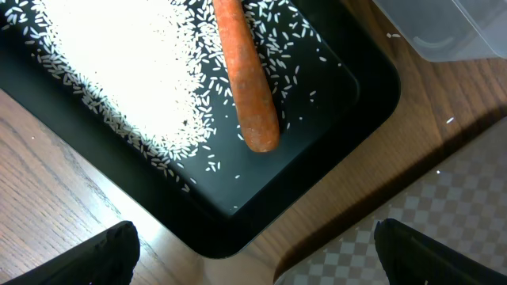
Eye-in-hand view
Advance the TCP 20 cm along its approach direction: would it remain short of the carrot stick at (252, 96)? (yes/no)
no

how do i move the hand so it points straight at the carrot stick, left/right and up/down
Roughly is fine. Reply in plain English.
Getting the TCP in line with the carrot stick takes 0 cm left and 2 cm up.

How far laterally do the gripper fingers have to travel to be aligned with the black tray at (215, 230)? Roughly is fine. Reply in plain English.
To be in line with the black tray at (215, 230), the fingertips should slide 3 cm left.

How much more must the gripper move forward for its fingers to be level with the black tray at (215, 230)? Roughly is fine. Reply in plain English.
For the fingertips to be even with the black tray at (215, 230), the arm must advance 9 cm.

